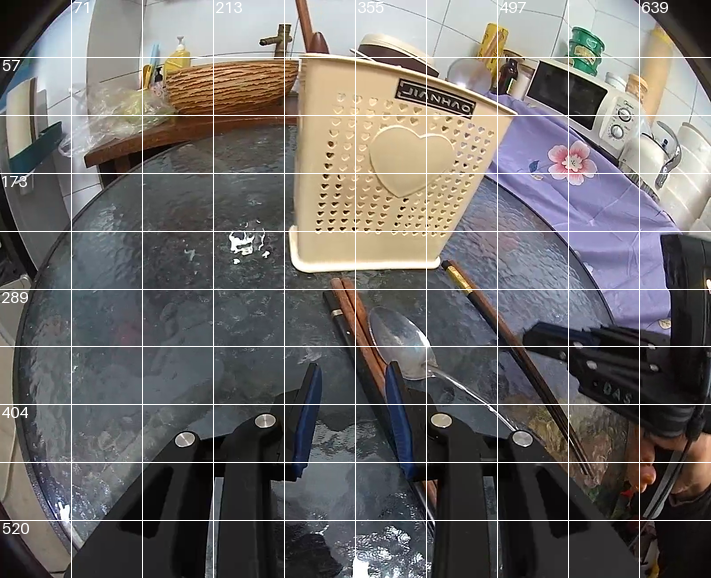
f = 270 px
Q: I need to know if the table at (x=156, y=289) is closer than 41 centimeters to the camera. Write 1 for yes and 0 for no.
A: 1
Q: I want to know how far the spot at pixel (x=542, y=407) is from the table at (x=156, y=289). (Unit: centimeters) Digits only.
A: 32.1
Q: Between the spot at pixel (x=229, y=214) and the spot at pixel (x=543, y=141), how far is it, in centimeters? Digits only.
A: 90.6
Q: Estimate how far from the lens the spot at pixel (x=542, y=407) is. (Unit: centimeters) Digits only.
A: 16.8
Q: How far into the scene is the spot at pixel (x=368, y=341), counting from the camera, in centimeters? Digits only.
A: 17.4
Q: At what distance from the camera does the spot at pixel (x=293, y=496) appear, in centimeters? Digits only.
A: 11.0
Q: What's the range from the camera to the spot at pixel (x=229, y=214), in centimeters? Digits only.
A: 24.6
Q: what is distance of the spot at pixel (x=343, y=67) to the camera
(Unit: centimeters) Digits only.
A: 9.8
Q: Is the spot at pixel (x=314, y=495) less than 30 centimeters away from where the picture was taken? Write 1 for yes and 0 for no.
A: 1
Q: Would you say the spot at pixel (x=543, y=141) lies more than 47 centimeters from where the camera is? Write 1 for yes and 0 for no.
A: 1
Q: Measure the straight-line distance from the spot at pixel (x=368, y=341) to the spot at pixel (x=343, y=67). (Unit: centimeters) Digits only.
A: 16.1
